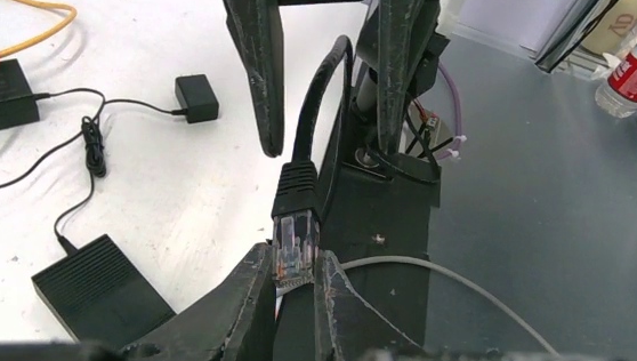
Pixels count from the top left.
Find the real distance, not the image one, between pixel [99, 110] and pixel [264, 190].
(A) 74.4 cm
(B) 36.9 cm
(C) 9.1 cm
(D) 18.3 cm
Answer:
D
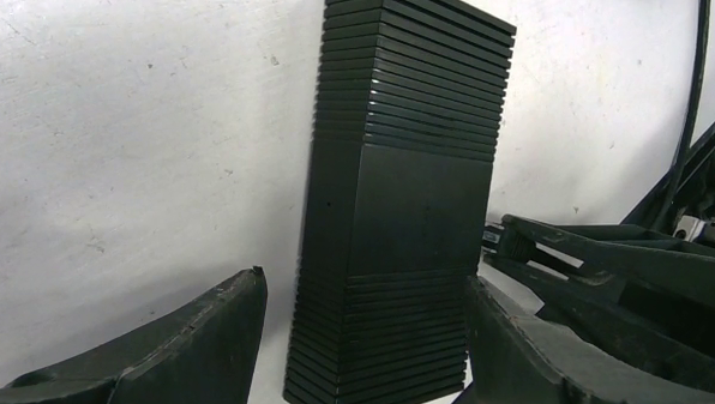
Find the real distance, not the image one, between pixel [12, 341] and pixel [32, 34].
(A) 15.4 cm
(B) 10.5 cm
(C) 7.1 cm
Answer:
C
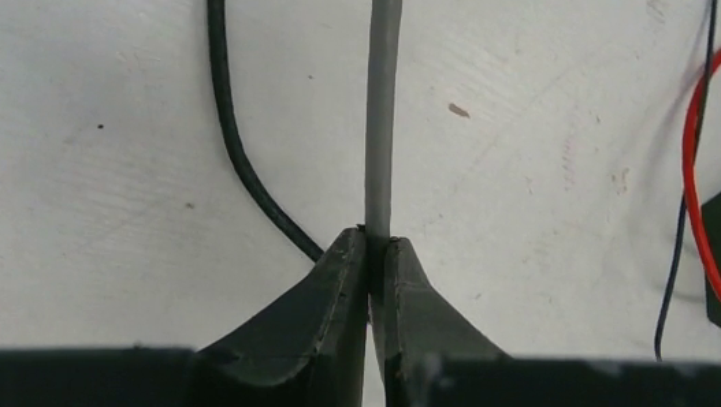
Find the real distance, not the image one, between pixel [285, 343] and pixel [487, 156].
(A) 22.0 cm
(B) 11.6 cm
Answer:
A
